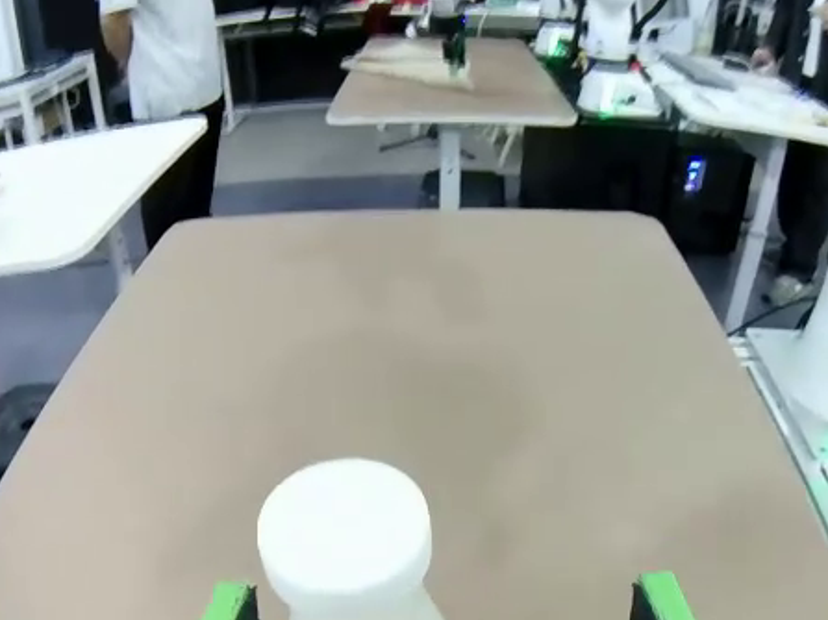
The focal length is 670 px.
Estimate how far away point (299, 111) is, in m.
4.267
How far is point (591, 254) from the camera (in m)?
0.688
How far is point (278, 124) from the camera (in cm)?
404.6
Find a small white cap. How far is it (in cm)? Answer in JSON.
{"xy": [345, 524], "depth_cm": 19.3}
